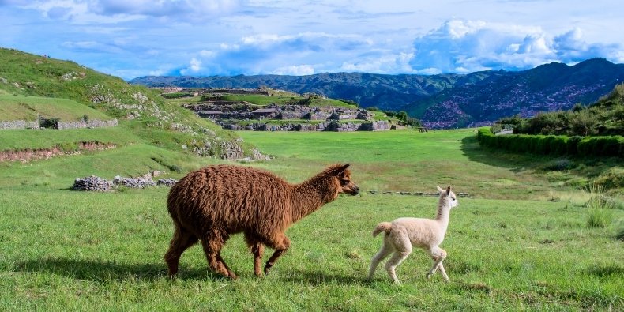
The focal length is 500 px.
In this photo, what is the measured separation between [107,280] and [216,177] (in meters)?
2.50

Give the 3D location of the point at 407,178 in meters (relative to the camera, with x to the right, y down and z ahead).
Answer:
(8.37, 1.93, 43.84)

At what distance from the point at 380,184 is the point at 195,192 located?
106ft

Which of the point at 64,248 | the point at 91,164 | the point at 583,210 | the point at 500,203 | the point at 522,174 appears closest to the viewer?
the point at 64,248

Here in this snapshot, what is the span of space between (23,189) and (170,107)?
3990 centimetres

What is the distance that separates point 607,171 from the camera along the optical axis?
3903 centimetres

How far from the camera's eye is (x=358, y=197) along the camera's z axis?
30.5 meters

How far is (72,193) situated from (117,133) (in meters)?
22.4

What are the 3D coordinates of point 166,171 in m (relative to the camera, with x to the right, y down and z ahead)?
(-11.68, 1.27, 40.28)

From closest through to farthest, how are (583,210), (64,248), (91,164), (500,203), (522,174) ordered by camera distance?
1. (64,248)
2. (583,210)
3. (500,203)
4. (91,164)
5. (522,174)

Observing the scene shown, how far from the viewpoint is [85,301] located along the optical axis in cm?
709

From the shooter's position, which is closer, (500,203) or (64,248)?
(64,248)

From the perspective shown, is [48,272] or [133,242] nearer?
[48,272]

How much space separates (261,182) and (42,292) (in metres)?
4.03

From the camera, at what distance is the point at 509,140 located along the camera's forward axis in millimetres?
64500

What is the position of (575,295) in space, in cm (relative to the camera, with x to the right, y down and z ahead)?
(398, 211, 761)

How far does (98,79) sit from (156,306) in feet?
201

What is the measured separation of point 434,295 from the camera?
25.0ft

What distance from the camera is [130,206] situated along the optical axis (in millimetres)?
18906

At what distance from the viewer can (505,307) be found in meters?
7.06

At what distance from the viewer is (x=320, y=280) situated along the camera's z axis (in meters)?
8.98

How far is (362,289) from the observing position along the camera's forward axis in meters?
8.10

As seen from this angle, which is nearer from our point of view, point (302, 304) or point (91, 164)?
point (302, 304)
